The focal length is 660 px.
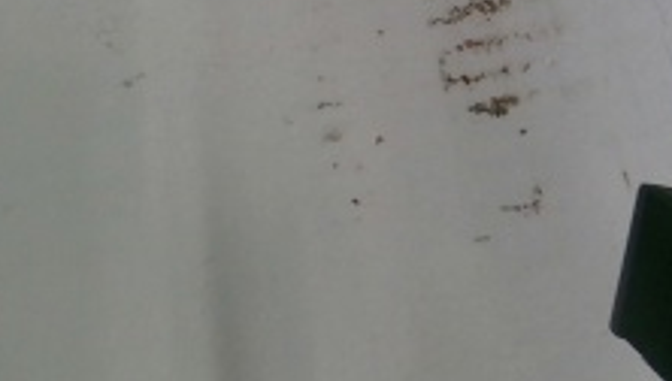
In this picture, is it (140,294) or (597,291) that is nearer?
(140,294)

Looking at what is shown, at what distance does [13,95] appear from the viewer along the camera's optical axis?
0.664 feet

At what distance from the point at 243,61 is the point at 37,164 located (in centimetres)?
7.5

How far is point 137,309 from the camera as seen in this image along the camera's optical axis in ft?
0.65

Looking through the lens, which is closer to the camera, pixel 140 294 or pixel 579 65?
pixel 140 294

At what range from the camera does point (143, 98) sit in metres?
0.21

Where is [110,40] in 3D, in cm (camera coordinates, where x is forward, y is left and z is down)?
(21.0, 7.5, -5.0)

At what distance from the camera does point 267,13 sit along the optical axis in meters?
0.22

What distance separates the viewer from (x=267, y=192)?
0.21 meters

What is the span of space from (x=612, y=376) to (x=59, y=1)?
214 mm

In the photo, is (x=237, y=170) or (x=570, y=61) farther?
(x=570, y=61)

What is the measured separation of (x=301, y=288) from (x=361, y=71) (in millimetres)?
74

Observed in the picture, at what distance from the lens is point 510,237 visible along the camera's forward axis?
22.0cm

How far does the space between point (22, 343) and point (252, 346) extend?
0.07 metres

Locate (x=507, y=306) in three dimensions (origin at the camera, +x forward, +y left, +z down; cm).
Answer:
(21.6, -5.2, 3.6)

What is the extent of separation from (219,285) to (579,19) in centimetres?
14.9

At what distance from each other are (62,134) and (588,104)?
173 millimetres

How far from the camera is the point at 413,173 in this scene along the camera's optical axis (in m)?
0.22

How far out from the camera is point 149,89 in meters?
0.21

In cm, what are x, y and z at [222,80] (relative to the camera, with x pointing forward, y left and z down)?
(21.4, 3.8, -3.7)

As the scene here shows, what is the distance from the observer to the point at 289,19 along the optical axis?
0.22 meters
